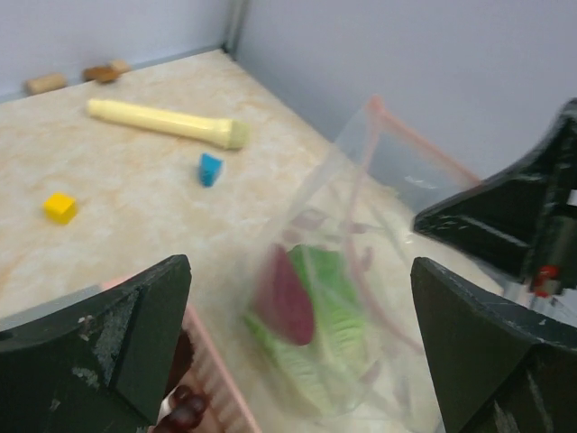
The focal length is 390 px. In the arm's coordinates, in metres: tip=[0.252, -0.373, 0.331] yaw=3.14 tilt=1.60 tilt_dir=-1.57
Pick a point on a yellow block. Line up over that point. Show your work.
Yellow block: pixel (61, 203)
Going straight down, the gripper lands: below the picture
Error right in the picture ≈ -0.197 m
Error up in the picture ≈ 0.226 m
Picture right, in the arm's axes = (cos(yaw), sin(yaw)) = (cos(3.14), sin(3.14)) = (-1.000, 0.002)
Picture up, in the arm's axes = (-sin(yaw), cos(yaw)) = (-0.002, -1.000)
Move = error right × picture right + error up × picture up = -0.197 × (-1.000, 0.002) + 0.226 × (-0.002, -1.000) = (0.197, -0.226) m
Goal = tip + move = (0.252, -0.373) + (0.197, -0.226) = (0.449, -0.599) m
Distance to move = √(0.197² + (-0.226)²) = 0.300 m
Already lined up (within 0.02 m)? 0.300 ≥ 0.02, so no
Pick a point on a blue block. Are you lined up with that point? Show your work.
Blue block: pixel (210, 167)
Going straight down, the gripper lands: below the picture
Error right in the picture ≈ -0.042 m
Error up in the picture ≈ 0.334 m
Picture right, in the arm's axes = (cos(yaw), sin(yaw)) = (cos(3.14), sin(3.14)) = (-1.000, 0.002)
Picture up, in the arm's axes = (-sin(yaw), cos(yaw)) = (-0.002, -1.000)
Move = error right × picture right + error up × picture up = -0.042 × (-1.000, 0.002) + 0.334 × (-0.002, -1.000) = (0.041, -0.334) m
Goal = tip + move = (0.252, -0.373) + (0.041, -0.334) = (0.293, -0.707) m
Distance to move = √(0.041² + (-0.334)²) = 0.337 m
Lined up (within 0.02 m)? 0.337 ≥ 0.02, so no
